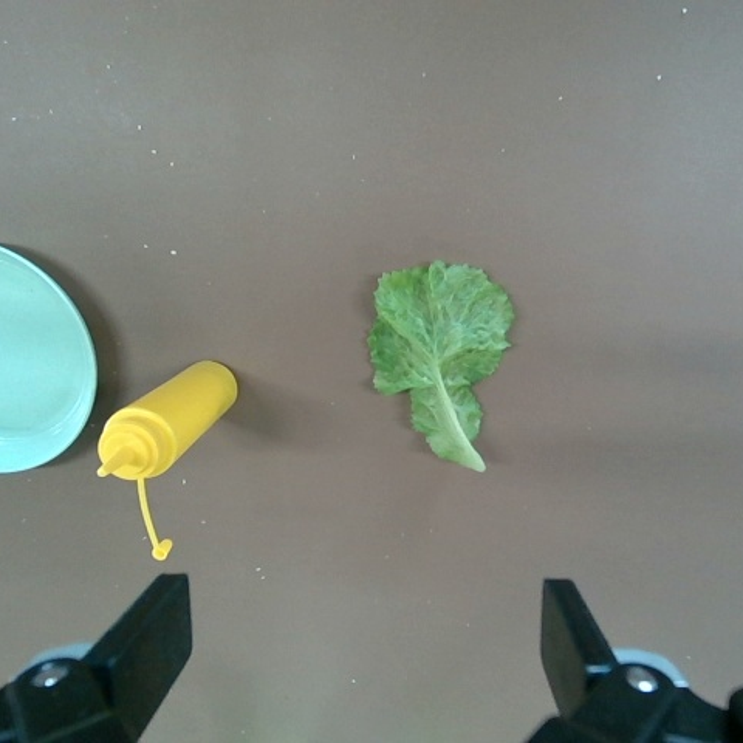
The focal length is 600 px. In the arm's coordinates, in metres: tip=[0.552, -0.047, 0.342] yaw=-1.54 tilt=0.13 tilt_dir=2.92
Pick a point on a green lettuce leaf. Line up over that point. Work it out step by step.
Green lettuce leaf: pixel (443, 316)
Spot straight below the gripper: (406, 350)
Gap right in the picture ≈ 0.030 m
Gap up in the picture ≈ 0.028 m
Picture right, in the arm's axes = (cos(yaw), sin(yaw)) = (cos(-1.54), sin(-1.54)) = (0.031, -1.000)
Picture up, in the arm's axes = (-sin(yaw), cos(yaw)) = (1.000, 0.031)
Move = gap right × picture right + gap up × picture up = 0.030 × (0.031, -1.000) + 0.028 × (1.000, 0.031) = (0.029, -0.029) m
Target = tip + move = (0.552, -0.047) + (0.029, -0.029) = (0.581, -0.076) m
Distance to move = √(0.029² + (-0.029)²) = 0.041 m
Lined up before the move (within 0.02 m)? 0.041 ≥ 0.02, so no
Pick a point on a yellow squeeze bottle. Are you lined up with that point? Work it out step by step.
Yellow squeeze bottle: pixel (154, 429)
Spot straight below the gripper: (406, 350)
Gap right in the picture ≈ -0.153 m
Gap up in the picture ≈ -0.023 m
Picture right, in the arm's axes = (cos(yaw), sin(yaw)) = (cos(-1.54), sin(-1.54)) = (0.031, -1.000)
Picture up, in the arm's axes = (-sin(yaw), cos(yaw)) = (1.000, 0.031)
Move = gap right × picture right + gap up × picture up = -0.153 × (0.031, -1.000) + (-0.023) × (1.000, 0.031) = (-0.028, 0.152) m
Target = tip + move = (0.552, -0.047) + (-0.028, 0.152) = (0.524, 0.105) m
Distance to move = √((-0.028)² + 0.152²) = 0.155 m
Lined up (within 0.02 m)? 0.155 ≥ 0.02, so no
